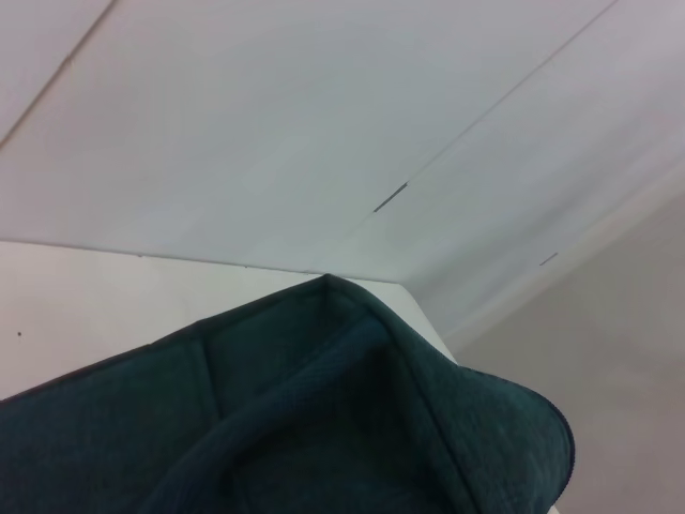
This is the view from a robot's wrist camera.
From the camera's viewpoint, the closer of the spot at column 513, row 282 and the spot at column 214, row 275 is the spot at column 214, row 275.
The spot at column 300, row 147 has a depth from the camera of 49.2 cm.
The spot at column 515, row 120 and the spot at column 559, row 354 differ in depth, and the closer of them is the spot at column 515, row 120.
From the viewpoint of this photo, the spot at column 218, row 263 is 58.8 cm away.
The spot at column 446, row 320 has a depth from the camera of 134.5 cm.
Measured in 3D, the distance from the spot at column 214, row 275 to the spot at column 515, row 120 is 33.3 cm.
